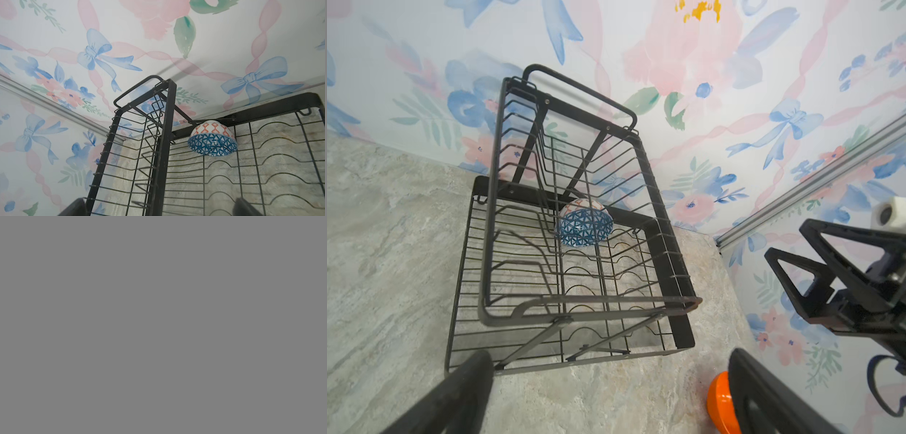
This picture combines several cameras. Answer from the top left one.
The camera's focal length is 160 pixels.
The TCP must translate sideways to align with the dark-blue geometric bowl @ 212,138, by 12.1 centimetres right.
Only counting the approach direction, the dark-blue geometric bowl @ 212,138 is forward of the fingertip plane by 22.9 centimetres.
